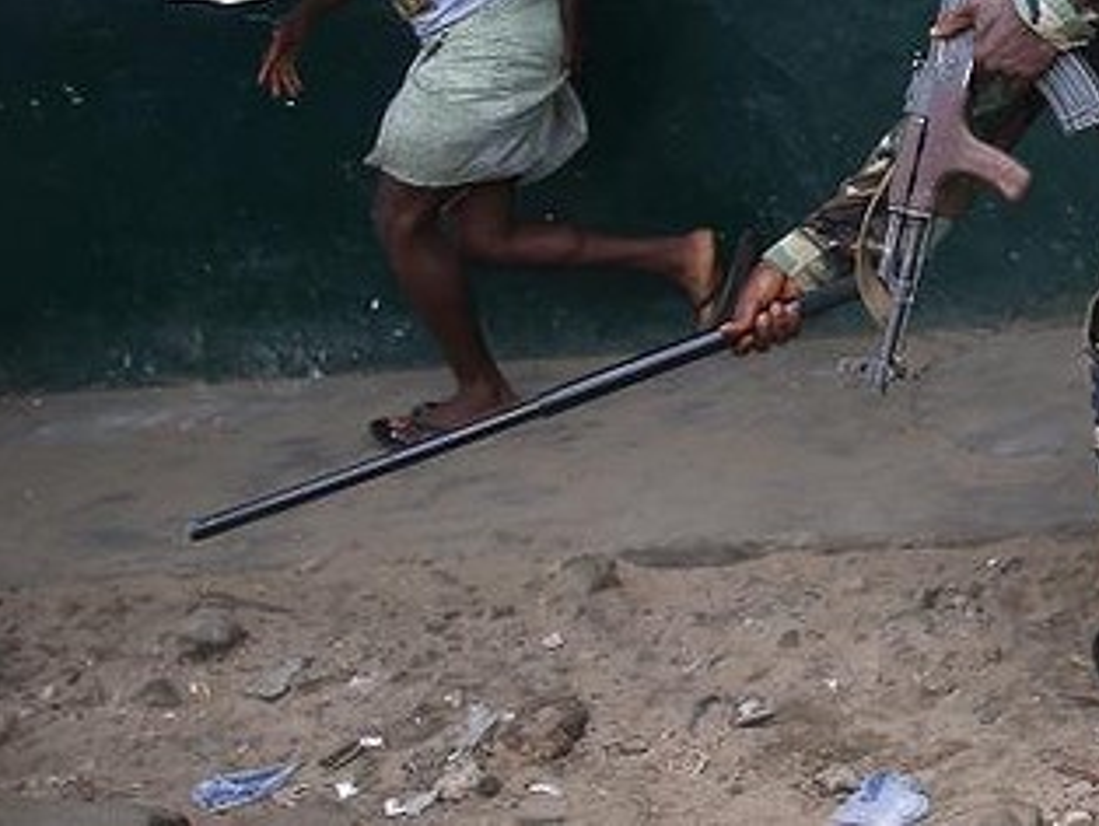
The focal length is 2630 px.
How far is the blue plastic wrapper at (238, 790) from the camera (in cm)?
426.6
